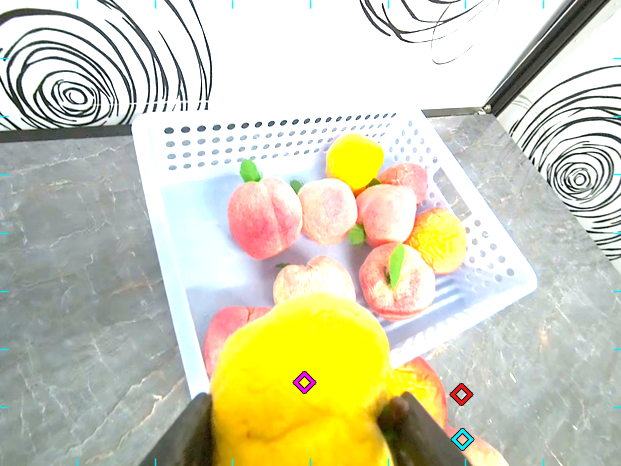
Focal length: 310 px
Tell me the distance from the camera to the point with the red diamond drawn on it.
It's roughly 328 mm from the lens.
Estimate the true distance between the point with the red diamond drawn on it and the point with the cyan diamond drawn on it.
84 mm or so.
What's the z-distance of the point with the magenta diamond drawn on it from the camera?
About 78 mm.
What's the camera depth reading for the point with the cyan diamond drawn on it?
It's about 252 mm away.
